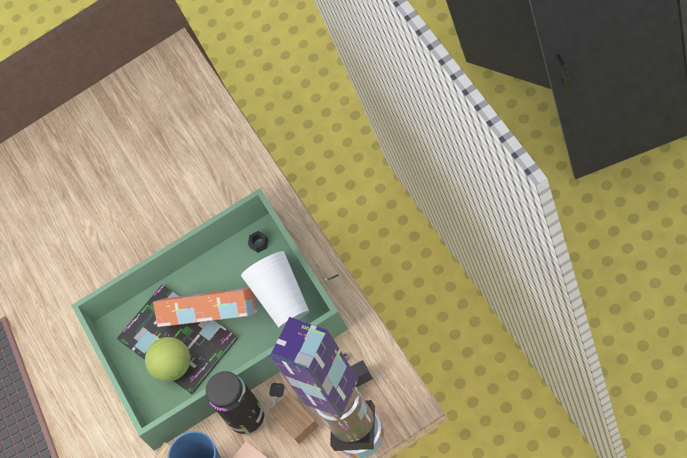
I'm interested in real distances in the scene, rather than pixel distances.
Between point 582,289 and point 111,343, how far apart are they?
1.267 m

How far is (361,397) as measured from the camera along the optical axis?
2642mm

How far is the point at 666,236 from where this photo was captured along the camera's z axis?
12.450 feet

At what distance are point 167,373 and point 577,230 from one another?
4.427 feet

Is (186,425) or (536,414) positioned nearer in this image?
(186,425)

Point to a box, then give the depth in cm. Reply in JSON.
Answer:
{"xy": [314, 366], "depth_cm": 242.8}

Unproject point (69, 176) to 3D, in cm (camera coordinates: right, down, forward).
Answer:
(-53.1, -10.2, 317.3)

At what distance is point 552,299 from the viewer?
111.31 inches

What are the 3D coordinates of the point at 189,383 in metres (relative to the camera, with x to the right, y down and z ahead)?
(-0.270, 0.271, 2.887)

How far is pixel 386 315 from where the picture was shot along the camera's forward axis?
3879 millimetres

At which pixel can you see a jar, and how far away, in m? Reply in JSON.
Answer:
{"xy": [235, 402], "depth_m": 2.721}

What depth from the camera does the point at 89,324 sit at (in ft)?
9.685

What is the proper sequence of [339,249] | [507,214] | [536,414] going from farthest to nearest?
1. [339,249]
2. [536,414]
3. [507,214]

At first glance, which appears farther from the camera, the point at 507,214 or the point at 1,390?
the point at 1,390

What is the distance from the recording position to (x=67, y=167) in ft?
10.443

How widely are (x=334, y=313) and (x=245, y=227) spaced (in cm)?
30.2

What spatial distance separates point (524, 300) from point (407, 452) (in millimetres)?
682

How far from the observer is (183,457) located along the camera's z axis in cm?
278.2

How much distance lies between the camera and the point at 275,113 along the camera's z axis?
4219mm
